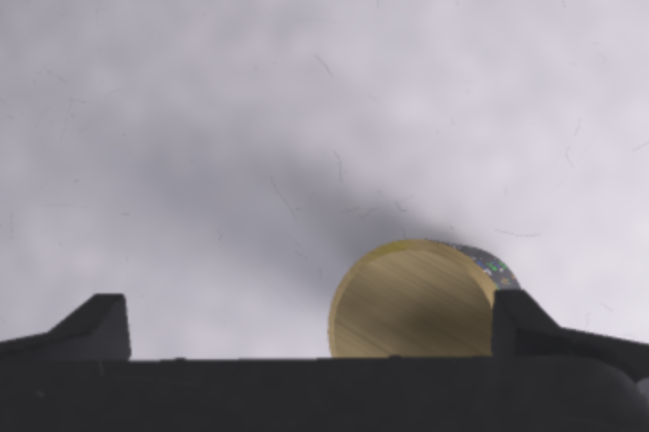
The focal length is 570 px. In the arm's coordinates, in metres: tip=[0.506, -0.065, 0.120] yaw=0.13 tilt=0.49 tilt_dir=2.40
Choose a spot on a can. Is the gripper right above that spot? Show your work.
Can: at (416, 301)
Spot straight below the gripper: (382, 304)
Gap right in the picture ≈ 0.013 m
Gap up in the picture ≈ 0.001 m
Picture right, in the arm's axes = (cos(yaw), sin(yaw)) = (cos(0.13), sin(0.13)) = (0.992, 0.130)
Picture up, in the arm's axes = (-sin(yaw), cos(yaw)) = (-0.130, 0.992)
Move = gap right × picture right + gap up × picture up = 0.013 × (0.992, 0.130) + 0.001 × (-0.130, 0.992) = (0.013, 0.003) m
Target = tip + move = (0.506, -0.065) + (0.013, 0.003) = (0.519, -0.062) m
Distance to move = √(0.013² + 0.003²) = 0.013 m
Lined up (within 0.02 m)? 0.013 < 0.02, so yes
